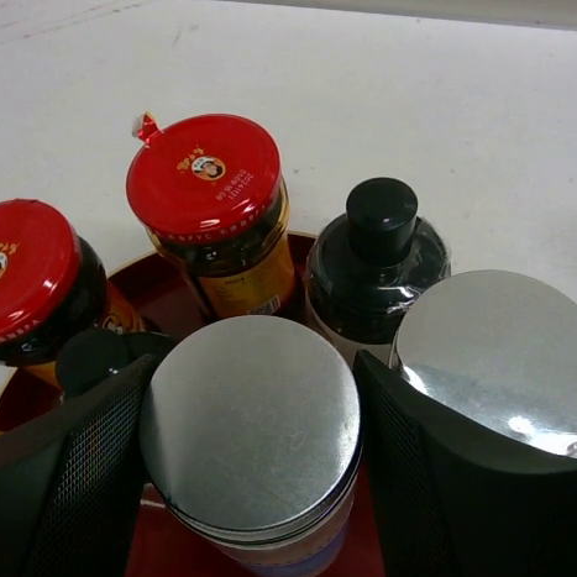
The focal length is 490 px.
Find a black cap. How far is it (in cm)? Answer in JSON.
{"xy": [382, 204], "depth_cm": 16.9}
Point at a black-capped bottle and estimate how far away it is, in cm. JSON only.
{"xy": [378, 256], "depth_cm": 17.8}
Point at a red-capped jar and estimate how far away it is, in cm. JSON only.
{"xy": [11, 284], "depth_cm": 18.6}
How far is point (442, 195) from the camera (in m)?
0.34
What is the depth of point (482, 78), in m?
0.39
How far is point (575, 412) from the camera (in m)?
0.12
